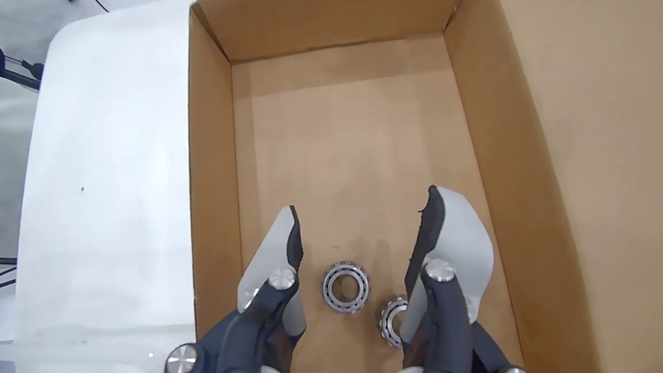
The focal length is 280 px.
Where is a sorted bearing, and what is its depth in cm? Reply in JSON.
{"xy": [347, 285], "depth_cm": 20.6}
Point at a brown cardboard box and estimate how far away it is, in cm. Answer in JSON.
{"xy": [562, 92], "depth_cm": 16.0}
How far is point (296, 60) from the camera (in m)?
0.246
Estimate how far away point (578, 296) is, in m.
0.146
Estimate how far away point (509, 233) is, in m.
0.197
